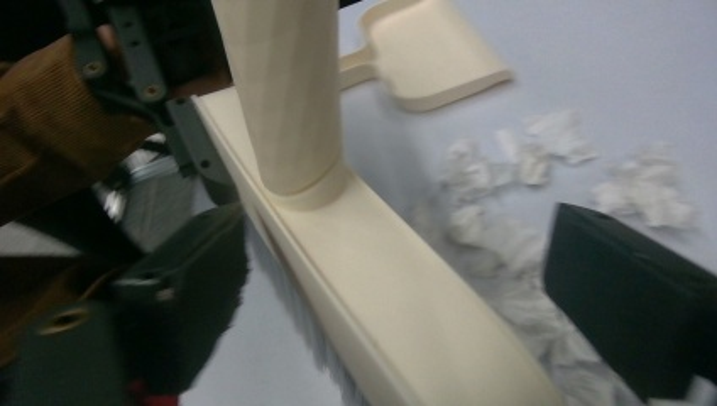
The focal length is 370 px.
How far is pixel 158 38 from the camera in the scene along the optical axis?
0.576 ft

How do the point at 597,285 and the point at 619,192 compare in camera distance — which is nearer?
the point at 597,285

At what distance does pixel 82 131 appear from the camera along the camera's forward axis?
22.9cm

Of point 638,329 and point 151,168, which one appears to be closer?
point 638,329

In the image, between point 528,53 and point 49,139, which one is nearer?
point 49,139

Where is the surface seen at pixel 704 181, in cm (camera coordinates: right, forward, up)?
(20.9, 22.1, 1.3)

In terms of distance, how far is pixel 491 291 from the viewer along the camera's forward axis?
21.9cm

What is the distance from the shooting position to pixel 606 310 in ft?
0.24

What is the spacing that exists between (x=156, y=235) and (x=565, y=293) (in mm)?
1414

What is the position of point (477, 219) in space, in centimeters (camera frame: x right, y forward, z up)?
(8.1, 24.7, -1.1)

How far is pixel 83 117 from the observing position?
0.22 meters

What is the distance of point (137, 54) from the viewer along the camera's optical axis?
0.17 metres

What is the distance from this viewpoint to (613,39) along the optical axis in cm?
30.4

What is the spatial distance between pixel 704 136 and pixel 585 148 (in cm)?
6.8

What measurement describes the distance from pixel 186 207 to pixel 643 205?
1.35 meters

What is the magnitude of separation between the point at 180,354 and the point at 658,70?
13.99 inches

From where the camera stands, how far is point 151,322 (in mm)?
62

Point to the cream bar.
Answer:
[381, 296]
